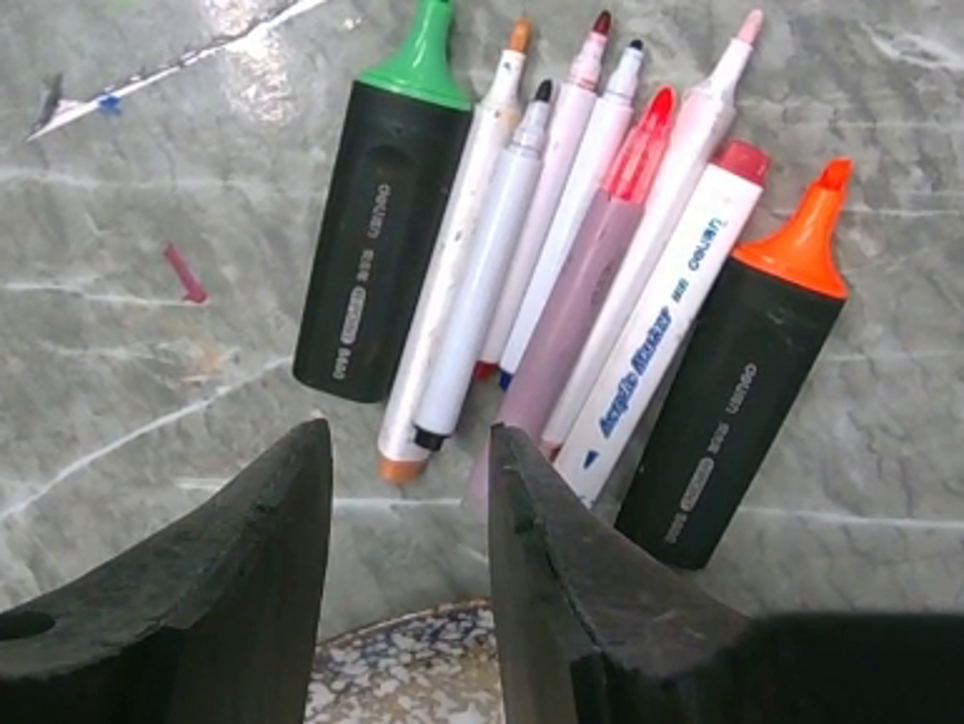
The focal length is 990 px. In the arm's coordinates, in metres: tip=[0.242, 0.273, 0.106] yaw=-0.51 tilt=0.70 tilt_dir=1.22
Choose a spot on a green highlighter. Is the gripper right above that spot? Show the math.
Green highlighter: pixel (406, 124)
Where the gripper would land: (466, 343)
Gap right in the picture ≈ -0.013 m
Gap up in the picture ≈ 0.049 m
Picture right, in the arm's axes = (cos(yaw), sin(yaw)) = (cos(-0.51), sin(-0.51)) = (0.873, -0.488)
Picture up, in the arm's axes = (-sin(yaw), cos(yaw)) = (0.488, 0.873)
Move = gap right × picture right + gap up × picture up = -0.013 × (0.873, -0.488) + 0.049 × (0.488, 0.873) = (0.013, 0.049) m
Target = tip + move = (0.242, 0.273) + (0.013, 0.049) = (0.255, 0.322) m
Length of the move = √(0.013² + 0.049²) = 0.051 m
Lined up (within 0.02 m)? 0.051 ≥ 0.02, so no
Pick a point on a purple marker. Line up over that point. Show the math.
Purple marker: pixel (612, 219)
Where the gripper would land: (466, 343)
Gap right in the picture ≈ 0.031 m
Gap up in the picture ≈ 0.028 m
Picture right, in the arm's axes = (cos(yaw), sin(yaw)) = (cos(-0.51), sin(-0.51)) = (0.873, -0.488)
Picture up, in the arm's axes = (-sin(yaw), cos(yaw)) = (0.488, 0.873)
Move = gap right × picture right + gap up × picture up = 0.031 × (0.873, -0.488) + 0.028 × (0.488, 0.873) = (0.041, 0.009) m
Target = tip + move = (0.242, 0.273) + (0.041, 0.009) = (0.283, 0.282) m
Length of the move = √(0.041² + 0.009²) = 0.042 m
Lined up before the move (within 0.02 m)? 0.042 ≥ 0.02, so no
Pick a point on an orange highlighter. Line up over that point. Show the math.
Orange highlighter: pixel (779, 291)
Where the gripper would land: (466, 343)
Gap right in the picture ≈ 0.068 m
Gap up in the picture ≈ 0.013 m
Picture right, in the arm's axes = (cos(yaw), sin(yaw)) = (cos(-0.51), sin(-0.51)) = (0.873, -0.488)
Picture up, in the arm's axes = (-sin(yaw), cos(yaw)) = (0.488, 0.873)
Move = gap right × picture right + gap up × picture up = 0.068 × (0.873, -0.488) + 0.013 × (0.488, 0.873) = (0.066, -0.022) m
Target = tip + move = (0.242, 0.273) + (0.066, -0.022) = (0.308, 0.251) m
Length of the move = √(0.066² + (-0.022)²) = 0.070 m
Lined up before the move (within 0.02 m)? 0.070 ≥ 0.02, so no
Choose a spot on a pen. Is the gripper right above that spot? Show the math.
Pen: pixel (517, 166)
Where the gripper would land: (466, 343)
Gap right in the picture ≈ 0.011 m
Gap up in the picture ≈ 0.039 m
Picture right, in the arm's axes = (cos(yaw), sin(yaw)) = (cos(-0.51), sin(-0.51)) = (0.873, -0.488)
Picture up, in the arm's axes = (-sin(yaw), cos(yaw)) = (0.488, 0.873)
Move = gap right × picture right + gap up × picture up = 0.011 × (0.873, -0.488) + 0.039 × (0.488, 0.873) = (0.029, 0.029) m
Target = tip + move = (0.242, 0.273) + (0.029, 0.029) = (0.271, 0.302) m
Length of the move = √(0.029² + 0.029²) = 0.041 m
Lined up (within 0.02 m)? 0.041 ≥ 0.02, so no
